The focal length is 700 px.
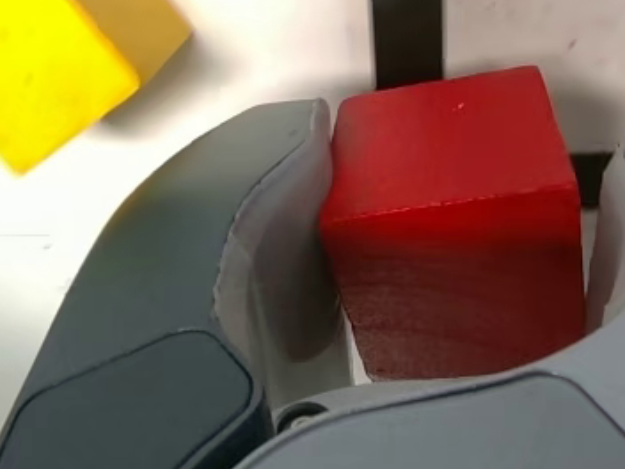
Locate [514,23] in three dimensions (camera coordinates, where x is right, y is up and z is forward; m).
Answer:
(0.049, 0.051, 0.165)

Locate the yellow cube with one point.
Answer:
(36, 36)

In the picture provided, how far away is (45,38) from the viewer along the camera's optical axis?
0.453 ft

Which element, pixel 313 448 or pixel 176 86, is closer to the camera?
pixel 313 448

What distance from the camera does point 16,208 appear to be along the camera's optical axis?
21.2 centimetres

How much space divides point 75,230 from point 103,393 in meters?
0.152

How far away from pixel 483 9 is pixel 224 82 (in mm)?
69

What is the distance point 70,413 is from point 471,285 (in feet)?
0.222

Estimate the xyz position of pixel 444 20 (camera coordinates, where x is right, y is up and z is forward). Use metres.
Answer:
(0.033, 0.053, 0.166)

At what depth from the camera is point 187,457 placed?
0.065 m

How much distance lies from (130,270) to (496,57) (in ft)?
0.390

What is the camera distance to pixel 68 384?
0.241 feet

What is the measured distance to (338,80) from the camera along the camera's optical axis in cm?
17.8

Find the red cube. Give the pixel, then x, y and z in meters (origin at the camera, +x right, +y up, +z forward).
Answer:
(455, 212), at (0.022, 0.004, 0.107)

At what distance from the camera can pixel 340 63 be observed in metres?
0.175

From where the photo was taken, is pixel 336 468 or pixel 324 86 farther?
pixel 324 86

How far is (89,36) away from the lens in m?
0.137

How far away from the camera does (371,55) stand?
0.173 metres
